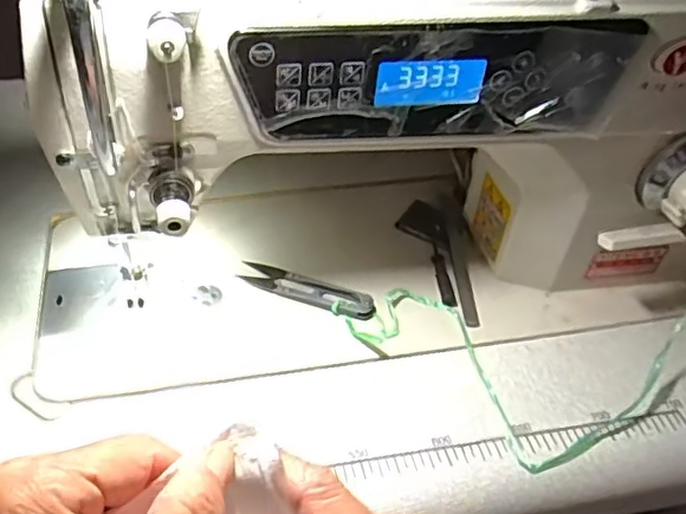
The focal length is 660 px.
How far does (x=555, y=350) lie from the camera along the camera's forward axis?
447mm

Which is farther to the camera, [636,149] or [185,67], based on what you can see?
[636,149]

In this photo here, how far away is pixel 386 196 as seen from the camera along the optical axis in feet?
1.77

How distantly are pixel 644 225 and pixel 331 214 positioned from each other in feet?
0.72

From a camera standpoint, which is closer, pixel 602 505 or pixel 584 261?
pixel 602 505

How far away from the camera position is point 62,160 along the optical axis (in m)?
0.33

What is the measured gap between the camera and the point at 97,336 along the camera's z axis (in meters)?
0.42

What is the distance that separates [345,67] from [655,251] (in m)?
0.27

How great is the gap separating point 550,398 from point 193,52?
0.956 ft

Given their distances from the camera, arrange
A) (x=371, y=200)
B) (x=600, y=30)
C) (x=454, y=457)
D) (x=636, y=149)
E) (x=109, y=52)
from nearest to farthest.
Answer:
(x=109, y=52) → (x=600, y=30) → (x=454, y=457) → (x=636, y=149) → (x=371, y=200)

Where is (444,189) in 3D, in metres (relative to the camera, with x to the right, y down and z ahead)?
(0.079, -0.055, 0.540)

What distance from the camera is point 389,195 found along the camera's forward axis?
0.54m

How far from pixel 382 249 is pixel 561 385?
15.6 cm

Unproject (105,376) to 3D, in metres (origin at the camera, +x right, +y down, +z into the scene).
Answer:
(-0.149, 0.074, 0.406)

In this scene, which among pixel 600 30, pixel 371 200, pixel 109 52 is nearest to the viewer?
pixel 109 52

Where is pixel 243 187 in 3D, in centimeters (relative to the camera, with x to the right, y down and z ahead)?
(-8.2, -5.7, 53.1)

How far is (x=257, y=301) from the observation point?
0.46 m

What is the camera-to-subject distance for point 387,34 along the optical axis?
0.32 metres

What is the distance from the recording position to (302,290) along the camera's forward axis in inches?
18.23

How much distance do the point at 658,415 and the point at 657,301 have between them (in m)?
0.09

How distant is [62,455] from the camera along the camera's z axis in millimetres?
192

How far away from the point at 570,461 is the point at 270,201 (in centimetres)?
28.3

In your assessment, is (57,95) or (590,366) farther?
(590,366)
